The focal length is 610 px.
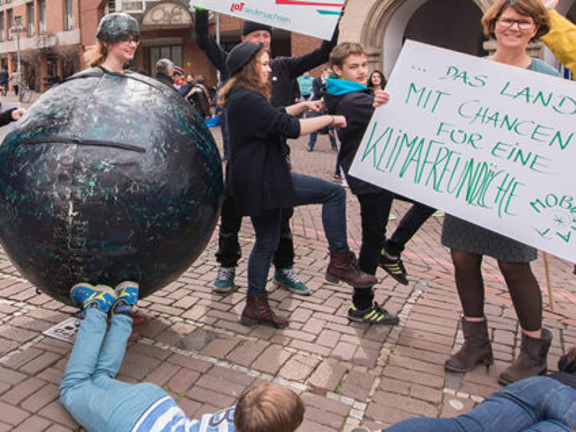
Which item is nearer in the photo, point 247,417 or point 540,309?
point 247,417

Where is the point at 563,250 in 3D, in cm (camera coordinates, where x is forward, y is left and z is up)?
(380, -134, -14)

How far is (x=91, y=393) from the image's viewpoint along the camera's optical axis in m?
2.91

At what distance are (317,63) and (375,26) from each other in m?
14.5

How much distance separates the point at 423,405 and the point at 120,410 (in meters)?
1.67

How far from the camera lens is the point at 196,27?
17.4 feet

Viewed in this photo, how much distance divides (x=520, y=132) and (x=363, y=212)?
136 cm

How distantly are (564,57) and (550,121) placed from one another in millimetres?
686

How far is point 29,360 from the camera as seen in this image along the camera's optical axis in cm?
362

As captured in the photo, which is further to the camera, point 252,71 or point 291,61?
point 291,61

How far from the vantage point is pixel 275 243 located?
14.2ft

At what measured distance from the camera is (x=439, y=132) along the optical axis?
412cm

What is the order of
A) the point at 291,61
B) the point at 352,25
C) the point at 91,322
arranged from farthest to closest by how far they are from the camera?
1. the point at 352,25
2. the point at 291,61
3. the point at 91,322

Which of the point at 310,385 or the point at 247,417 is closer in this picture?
the point at 247,417

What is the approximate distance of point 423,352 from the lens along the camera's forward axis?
4.40 metres

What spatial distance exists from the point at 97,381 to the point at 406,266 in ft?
12.7

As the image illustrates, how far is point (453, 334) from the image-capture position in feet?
15.5

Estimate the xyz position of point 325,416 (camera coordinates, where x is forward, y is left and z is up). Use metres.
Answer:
(3.51, -0.13, -1.00)

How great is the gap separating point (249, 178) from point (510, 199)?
1452mm

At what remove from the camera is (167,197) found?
321 cm

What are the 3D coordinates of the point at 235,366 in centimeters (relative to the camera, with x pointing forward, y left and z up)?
(389, 35, -88)

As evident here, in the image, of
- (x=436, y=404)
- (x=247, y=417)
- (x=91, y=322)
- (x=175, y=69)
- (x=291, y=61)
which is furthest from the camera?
(x=175, y=69)

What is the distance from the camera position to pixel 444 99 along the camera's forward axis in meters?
4.12
